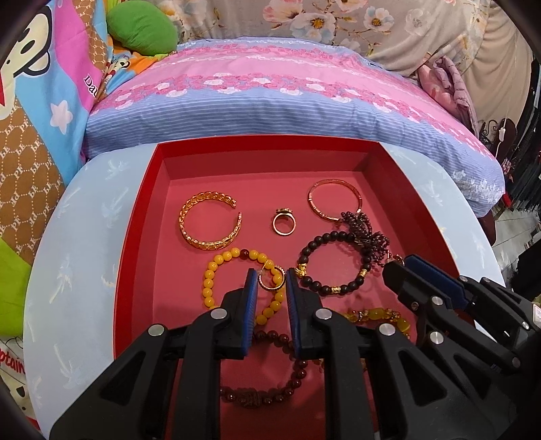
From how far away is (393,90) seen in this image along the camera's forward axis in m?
0.481

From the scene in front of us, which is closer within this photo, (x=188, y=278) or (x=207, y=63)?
(x=188, y=278)

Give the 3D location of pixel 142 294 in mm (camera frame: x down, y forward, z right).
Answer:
(52, 118, -90)

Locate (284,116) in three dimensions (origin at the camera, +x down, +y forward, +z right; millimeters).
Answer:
(-160, 295, 22)

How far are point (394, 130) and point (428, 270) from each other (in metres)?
0.319

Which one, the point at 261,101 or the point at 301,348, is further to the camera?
the point at 261,101

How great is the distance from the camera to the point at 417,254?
0.159 m

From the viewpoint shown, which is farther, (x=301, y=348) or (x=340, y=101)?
(x=340, y=101)

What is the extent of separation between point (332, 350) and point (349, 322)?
0.052 ft

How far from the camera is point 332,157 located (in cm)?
21.8

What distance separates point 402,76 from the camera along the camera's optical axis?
753 millimetres

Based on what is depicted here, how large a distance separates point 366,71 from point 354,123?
0.561 meters

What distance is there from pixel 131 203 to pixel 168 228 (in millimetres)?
66

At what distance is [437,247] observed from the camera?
5.35 inches

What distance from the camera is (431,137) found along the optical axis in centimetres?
32.1

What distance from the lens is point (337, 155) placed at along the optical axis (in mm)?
215

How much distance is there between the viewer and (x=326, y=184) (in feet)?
0.723

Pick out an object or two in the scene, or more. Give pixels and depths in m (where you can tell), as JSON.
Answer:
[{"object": "cuff", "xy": [210, 223], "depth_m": 0.179}, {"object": "shallow red box", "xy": [142, 217], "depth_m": 0.136}, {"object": "ring", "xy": [283, 223]}]
